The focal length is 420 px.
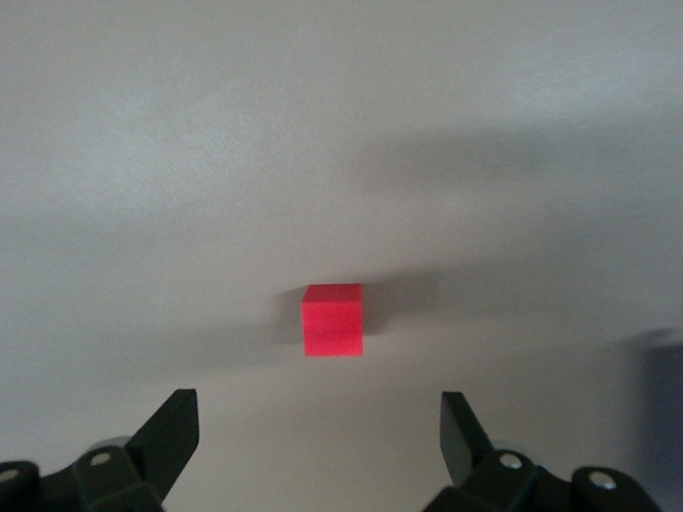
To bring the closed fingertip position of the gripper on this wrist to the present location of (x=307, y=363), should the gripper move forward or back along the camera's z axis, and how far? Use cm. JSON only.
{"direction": "forward", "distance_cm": 11.7}

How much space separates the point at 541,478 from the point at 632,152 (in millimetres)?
216

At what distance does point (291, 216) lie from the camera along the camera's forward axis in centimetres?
25.7

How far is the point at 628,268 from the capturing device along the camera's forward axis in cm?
25.6

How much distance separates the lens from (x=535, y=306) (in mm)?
264

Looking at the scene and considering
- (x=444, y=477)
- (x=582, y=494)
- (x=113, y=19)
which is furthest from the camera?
(x=444, y=477)

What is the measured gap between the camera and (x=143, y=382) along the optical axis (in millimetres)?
291

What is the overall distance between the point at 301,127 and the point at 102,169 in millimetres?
127

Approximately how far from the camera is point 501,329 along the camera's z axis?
269mm

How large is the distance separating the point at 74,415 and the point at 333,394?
19.2 centimetres

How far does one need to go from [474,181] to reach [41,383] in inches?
12.96

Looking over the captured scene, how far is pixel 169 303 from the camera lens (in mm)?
275

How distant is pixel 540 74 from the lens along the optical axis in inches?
9.11

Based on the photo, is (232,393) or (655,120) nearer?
(655,120)

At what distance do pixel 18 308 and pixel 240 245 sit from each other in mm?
164

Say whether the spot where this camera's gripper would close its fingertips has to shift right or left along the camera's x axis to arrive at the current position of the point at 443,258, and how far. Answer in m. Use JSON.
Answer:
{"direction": "right", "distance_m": 0.072}

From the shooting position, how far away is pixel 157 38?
0.773ft

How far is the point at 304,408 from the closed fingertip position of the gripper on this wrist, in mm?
133

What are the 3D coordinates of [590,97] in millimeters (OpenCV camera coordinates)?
(140, -93, 233)

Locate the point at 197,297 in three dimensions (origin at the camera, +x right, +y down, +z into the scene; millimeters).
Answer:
(-97, 24, 273)

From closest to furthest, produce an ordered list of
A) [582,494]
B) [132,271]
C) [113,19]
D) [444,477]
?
[582,494] → [113,19] → [132,271] → [444,477]

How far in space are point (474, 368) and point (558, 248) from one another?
9.5 cm

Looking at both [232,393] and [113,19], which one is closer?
[113,19]

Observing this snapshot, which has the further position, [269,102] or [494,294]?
[494,294]

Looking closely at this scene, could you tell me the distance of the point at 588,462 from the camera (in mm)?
290

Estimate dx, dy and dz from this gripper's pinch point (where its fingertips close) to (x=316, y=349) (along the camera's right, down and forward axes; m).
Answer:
(-0.006, -0.012, 0.070)

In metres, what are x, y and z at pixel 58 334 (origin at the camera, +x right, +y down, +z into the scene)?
(-0.199, 0.051, 0.285)
